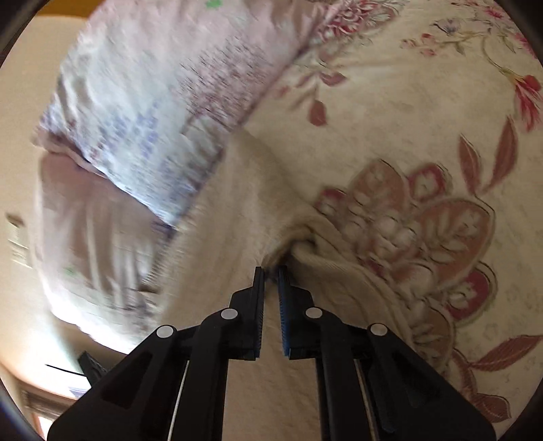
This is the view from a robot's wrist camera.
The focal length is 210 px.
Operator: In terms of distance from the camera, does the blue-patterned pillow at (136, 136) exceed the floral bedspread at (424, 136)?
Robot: yes
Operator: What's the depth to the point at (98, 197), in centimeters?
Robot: 26.9 centimeters
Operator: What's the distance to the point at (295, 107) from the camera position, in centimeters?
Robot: 18.3 centimeters
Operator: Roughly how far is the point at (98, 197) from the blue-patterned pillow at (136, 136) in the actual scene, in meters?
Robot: 0.149 meters
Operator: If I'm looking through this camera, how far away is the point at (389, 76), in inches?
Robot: 4.2 inches
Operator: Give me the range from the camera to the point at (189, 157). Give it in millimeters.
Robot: 245 millimeters
